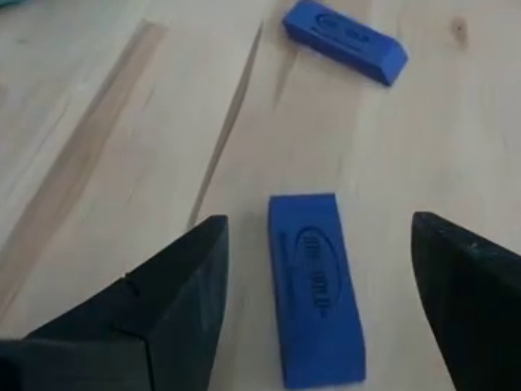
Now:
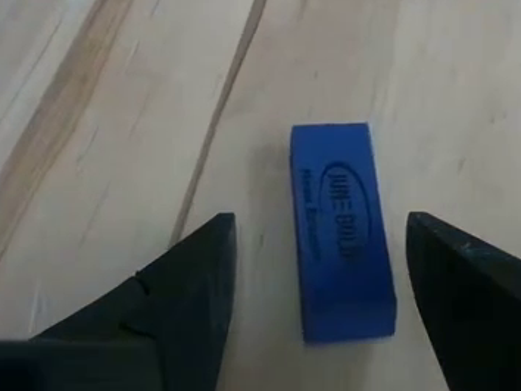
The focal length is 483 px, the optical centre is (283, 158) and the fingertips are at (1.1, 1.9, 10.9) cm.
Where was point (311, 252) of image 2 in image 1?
[288, 306]
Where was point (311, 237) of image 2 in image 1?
[288, 292]
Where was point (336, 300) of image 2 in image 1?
[313, 347]
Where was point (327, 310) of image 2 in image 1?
[305, 357]
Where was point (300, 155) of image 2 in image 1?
[277, 220]
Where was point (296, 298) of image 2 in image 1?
[276, 350]
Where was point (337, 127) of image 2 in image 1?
[309, 197]
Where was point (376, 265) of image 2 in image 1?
[347, 317]
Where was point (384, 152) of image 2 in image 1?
[350, 220]
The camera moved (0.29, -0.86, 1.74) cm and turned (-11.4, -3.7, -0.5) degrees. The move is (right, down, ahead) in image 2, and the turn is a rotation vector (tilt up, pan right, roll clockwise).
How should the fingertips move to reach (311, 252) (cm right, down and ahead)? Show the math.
In image 1: (288, 306)
Lens distortion: small
Without the rotation = (288, 306) rotated by (11.4, 3.7, 0.5) degrees = (318, 206)
Shift in y = 206 − 252 = -46 px
Pixels from centre = 206 − 158 = 48 px
Depth = (focal length × move down − pixels from centre × move ahead) ÷ shift = (483 × (-0.86) − 48 × 1.74) ÷ (-46) = (-415.38 − 83.52) ÷ (-46) = -498.9 ÷ (-46) = 10.8 cm
Right of the camera = (x − centre x) × depth ÷ focal length = (311 − 283) × 10.8 ÷ 483 = 0.6 cm
Down from the camera = (y − centre y) × depth ÷ focal length = (252 − 158) × 10.8 ÷ 483 = 2.1 cm
From the fingertips = (right, down, depth) − fingertips = (0.6, 2.1, 10.8) − (1.1, 1.9, 10.9) = (-0.5, 0.2, -0.1) cm
Between the fingers? yes
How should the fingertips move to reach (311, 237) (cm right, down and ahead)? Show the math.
In image 1: (288, 292)
Lens distortion: small
Without the rotation = (288, 292) rotated by (11.4, 3.7, 0.5) degrees = (318, 193)
Shift in y = 193 − 237 = -44 px
Pixels from centre = 193 − 158 = 35 px
Depth = (focal length × move down − pixels from centre × move ahead) ÷ shift = (483 × (-0.86) − 35 × 1.74) ÷ (-44) = (-415.38 − 60.9) ÷ (-44) = -476.28 ÷ (-44) = 10.8 cm
Right of the camera = (x − centre x) × depth ÷ focal length = (311 − 283) × 10.8 ÷ 483 = 0.6 cm
Down from the camera = (y − centre y) × depth ÷ focal length = (237 − 158) × 10.8 ÷ 483 = 1.8 cm
From the fingertips = (right, down, depth) − fingertips = (0.6, 1.8, 10.8) − (1.1, 1.9, 10.9) = (-0.5, -0.1, -0.1) cm
Between the fingers? yes
